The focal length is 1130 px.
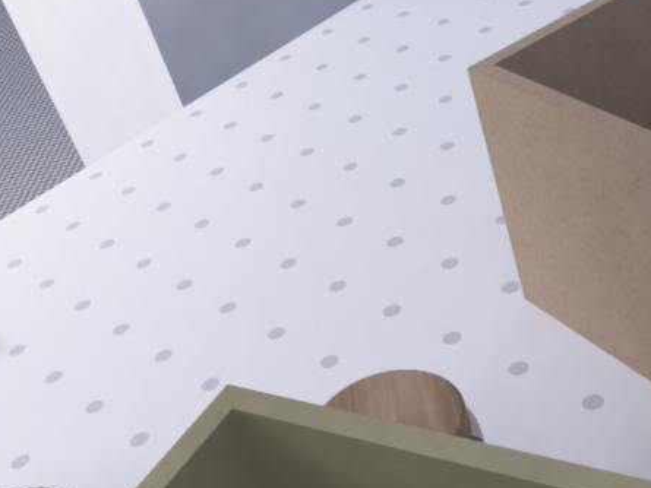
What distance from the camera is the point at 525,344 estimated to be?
69.1 centimetres

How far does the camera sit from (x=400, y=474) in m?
0.417

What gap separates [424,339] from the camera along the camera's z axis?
2.378ft

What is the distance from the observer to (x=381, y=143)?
95.3cm

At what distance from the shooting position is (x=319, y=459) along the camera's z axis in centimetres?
44.2

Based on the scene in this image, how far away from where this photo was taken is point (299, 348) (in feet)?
2.485

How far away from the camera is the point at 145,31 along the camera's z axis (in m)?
1.280
